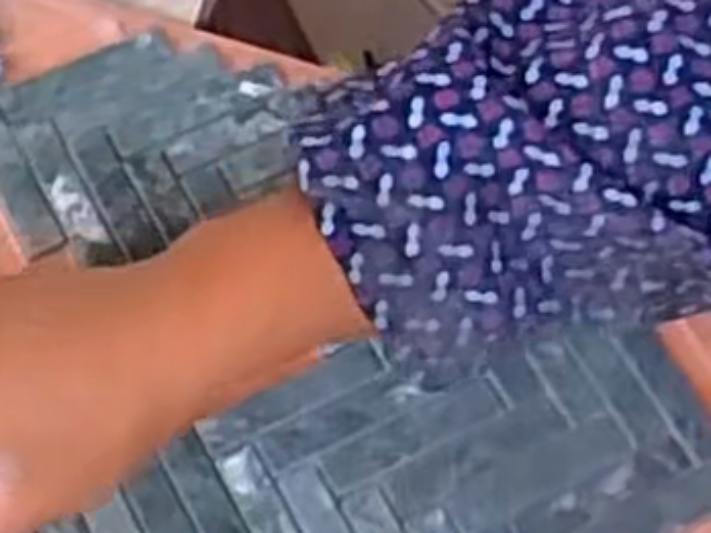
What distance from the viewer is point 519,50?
1.302ft

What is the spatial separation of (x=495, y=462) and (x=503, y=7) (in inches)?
5.72

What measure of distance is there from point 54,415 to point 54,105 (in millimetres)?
152

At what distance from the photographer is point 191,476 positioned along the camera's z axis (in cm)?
43.9

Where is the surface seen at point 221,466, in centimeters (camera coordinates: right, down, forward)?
(-4.2, 6.3, 44.2)

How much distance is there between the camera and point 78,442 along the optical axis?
14.61 inches

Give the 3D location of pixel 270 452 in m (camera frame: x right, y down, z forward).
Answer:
(-0.027, 0.059, 0.447)

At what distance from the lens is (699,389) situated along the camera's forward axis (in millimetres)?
485

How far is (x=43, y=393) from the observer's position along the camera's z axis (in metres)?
0.367

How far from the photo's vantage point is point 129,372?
0.373m

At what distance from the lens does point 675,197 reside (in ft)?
1.256

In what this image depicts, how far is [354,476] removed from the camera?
0.448m

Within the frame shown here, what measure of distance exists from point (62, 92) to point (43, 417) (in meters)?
0.157

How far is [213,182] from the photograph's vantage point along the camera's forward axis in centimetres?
48.2

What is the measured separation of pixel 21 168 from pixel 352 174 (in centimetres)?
15.5

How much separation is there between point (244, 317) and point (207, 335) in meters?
0.011

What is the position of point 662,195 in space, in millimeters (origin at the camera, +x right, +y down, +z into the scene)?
(80, -19, 381)

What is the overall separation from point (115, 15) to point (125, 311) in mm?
167
